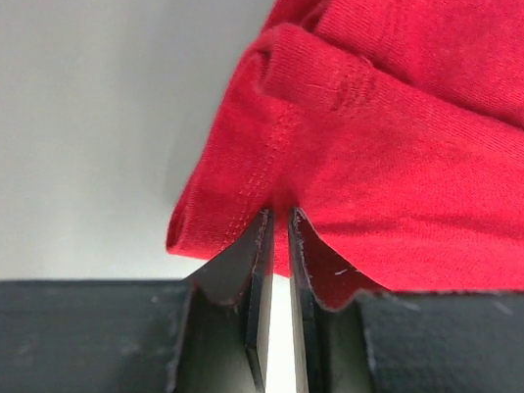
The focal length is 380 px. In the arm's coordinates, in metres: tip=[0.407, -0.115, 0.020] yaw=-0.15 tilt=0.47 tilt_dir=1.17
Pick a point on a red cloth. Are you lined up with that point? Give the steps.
Red cloth: pixel (419, 99)
Where the gripper would land: (279, 217)
Offset right in the image: about 0.034 m
Offset up in the image: about 0.053 m
Image right, in the arm's axes = (cos(yaw), sin(yaw)) = (cos(-0.15), sin(-0.15)) = (0.989, -0.149)
Image up, in the arm's axes = (-sin(yaw), cos(yaw)) = (0.149, 0.989)
Move = offset right * image right + offset up * image up = 0.034 * (0.989, -0.149) + 0.053 * (0.149, 0.989) = (0.042, 0.047) m
Target = tip + move = (0.407, -0.115) + (0.042, 0.047) = (0.449, -0.068) m
Length of the move = sqrt(0.042^2 + 0.047^2) = 0.063 m
Lined up (within 0.02 m)? 0.063 >= 0.02, so no
